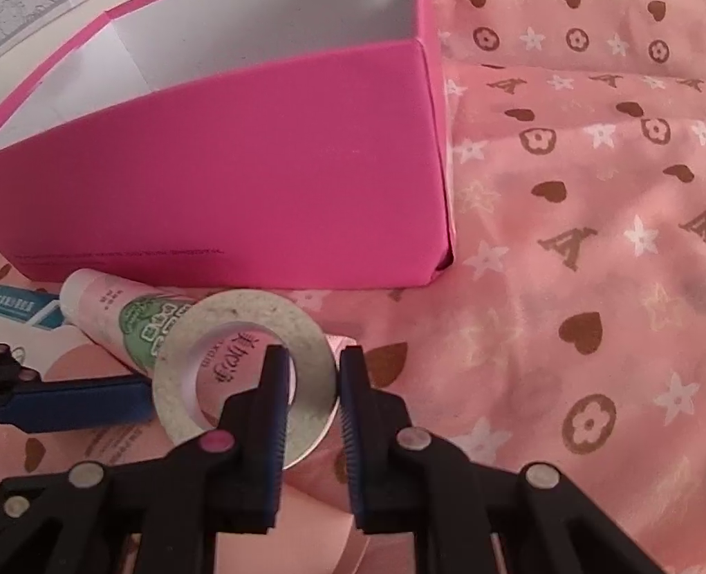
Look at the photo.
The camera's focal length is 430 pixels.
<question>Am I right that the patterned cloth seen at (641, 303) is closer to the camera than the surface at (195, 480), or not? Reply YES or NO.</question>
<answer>NO.</answer>
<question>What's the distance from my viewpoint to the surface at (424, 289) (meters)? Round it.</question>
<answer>0.17</answer>
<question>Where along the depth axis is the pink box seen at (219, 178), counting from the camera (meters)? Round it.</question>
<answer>0.14</answer>
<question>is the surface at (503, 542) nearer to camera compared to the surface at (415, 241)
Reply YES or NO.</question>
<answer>YES.</answer>
